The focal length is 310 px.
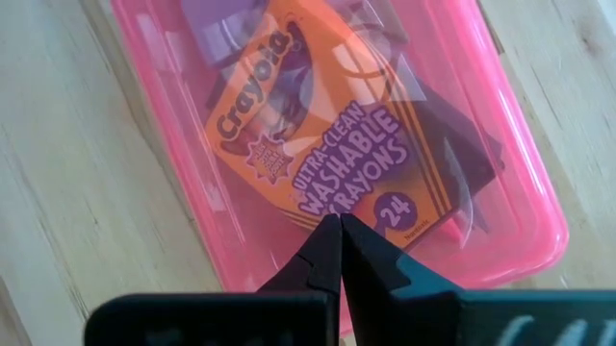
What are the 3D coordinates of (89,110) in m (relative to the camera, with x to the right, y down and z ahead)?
(-0.102, -0.029, 0.142)

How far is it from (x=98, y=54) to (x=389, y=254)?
151 mm

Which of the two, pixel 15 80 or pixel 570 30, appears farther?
pixel 15 80

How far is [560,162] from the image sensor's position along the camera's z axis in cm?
12.9

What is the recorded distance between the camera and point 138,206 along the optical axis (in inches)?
5.71

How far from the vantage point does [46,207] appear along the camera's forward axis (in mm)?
149

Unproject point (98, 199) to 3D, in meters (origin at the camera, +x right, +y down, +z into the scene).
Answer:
(-0.101, 0.012, 0.146)

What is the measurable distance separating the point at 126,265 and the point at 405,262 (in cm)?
13.8

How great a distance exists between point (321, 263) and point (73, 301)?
0.506ft

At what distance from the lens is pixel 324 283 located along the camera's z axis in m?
0.060

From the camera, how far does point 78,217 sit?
0.148m

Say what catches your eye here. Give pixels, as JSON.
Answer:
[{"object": "crayon box", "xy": [318, 153]}]

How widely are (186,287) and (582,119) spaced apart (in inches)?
7.41

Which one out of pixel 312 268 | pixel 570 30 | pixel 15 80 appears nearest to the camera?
pixel 312 268

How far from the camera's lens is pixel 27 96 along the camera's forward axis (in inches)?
5.65

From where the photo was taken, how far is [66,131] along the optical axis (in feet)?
0.472

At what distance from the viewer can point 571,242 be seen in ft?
0.436

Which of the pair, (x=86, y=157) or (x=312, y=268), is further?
(x=86, y=157)
